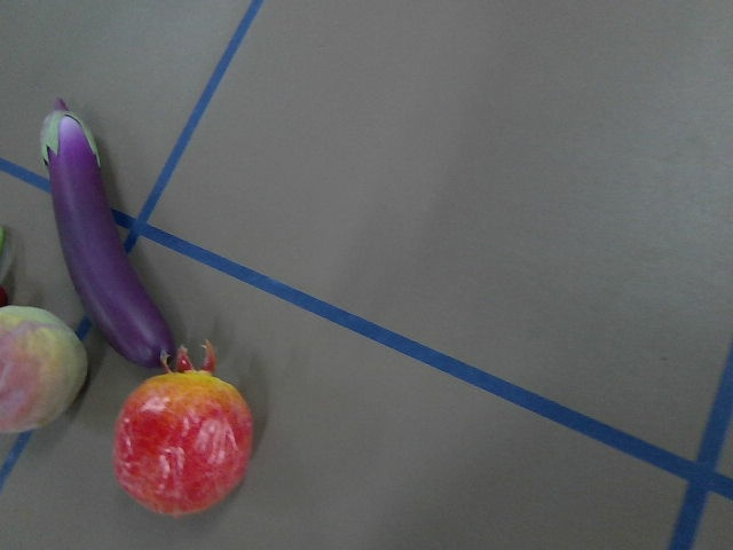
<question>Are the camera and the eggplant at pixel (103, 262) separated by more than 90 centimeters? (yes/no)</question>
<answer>no</answer>
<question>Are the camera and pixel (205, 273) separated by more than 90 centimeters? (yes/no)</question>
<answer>no</answer>
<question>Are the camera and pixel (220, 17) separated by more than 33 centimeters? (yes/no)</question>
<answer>yes</answer>
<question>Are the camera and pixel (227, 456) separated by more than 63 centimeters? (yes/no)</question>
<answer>no</answer>
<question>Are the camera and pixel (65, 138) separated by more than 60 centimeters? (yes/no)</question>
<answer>no</answer>
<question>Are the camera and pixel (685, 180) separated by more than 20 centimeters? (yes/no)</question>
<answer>yes</answer>
